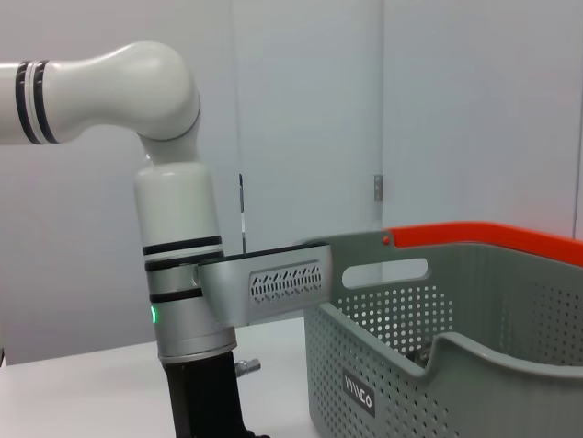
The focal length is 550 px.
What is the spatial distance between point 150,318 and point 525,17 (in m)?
0.704

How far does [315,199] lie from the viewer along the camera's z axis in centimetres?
96.2

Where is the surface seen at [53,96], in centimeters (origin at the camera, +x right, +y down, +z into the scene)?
(-16.4, -8.5, 39.1)

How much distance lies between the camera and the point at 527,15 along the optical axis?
0.623 meters

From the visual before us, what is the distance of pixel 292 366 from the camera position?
2.428ft

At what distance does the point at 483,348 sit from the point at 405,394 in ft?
0.323

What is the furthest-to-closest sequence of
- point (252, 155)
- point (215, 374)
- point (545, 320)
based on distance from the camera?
point (252, 155), point (545, 320), point (215, 374)

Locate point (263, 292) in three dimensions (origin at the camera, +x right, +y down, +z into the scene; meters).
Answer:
(-0.021, 0.054, 0.408)

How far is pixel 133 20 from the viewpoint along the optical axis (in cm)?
83.8

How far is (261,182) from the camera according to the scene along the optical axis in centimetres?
93.8

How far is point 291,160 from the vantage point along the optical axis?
93.9cm

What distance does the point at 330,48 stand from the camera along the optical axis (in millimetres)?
909

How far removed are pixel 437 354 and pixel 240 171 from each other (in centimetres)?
63.0

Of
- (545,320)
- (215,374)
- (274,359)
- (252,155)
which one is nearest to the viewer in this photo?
(215,374)

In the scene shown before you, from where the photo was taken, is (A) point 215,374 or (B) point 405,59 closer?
(A) point 215,374

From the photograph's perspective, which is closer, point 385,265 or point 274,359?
point 274,359

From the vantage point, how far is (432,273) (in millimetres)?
672

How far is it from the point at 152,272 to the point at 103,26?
1.791 feet

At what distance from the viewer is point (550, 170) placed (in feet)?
1.997

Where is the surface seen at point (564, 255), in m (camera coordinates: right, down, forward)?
(0.278, 0.037, 0.569)

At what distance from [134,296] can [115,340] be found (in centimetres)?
7.9

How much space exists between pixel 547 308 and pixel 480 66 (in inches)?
12.10

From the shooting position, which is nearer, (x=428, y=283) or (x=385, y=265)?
(x=428, y=283)
